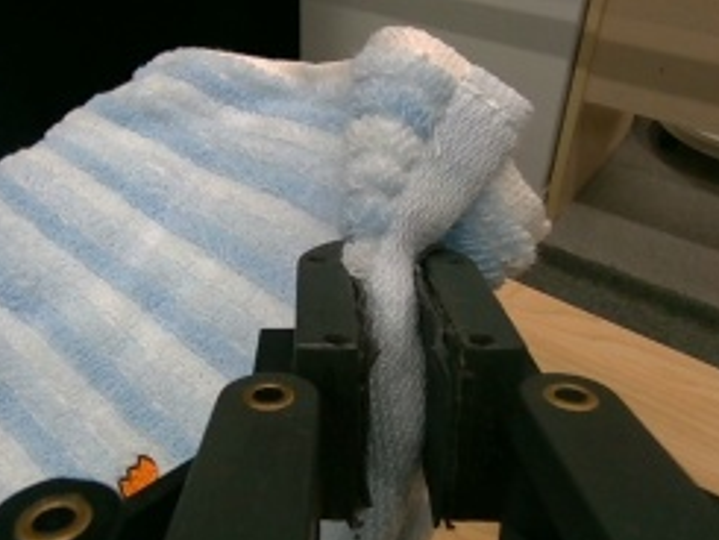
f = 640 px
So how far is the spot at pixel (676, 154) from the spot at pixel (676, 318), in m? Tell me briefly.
About 0.66 meters apart.
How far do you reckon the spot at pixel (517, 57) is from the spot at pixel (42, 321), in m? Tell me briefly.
approx 1.35 meters
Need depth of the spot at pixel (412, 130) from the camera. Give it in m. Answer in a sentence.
The camera is 0.10 meters from the spot at pixel (412, 130).
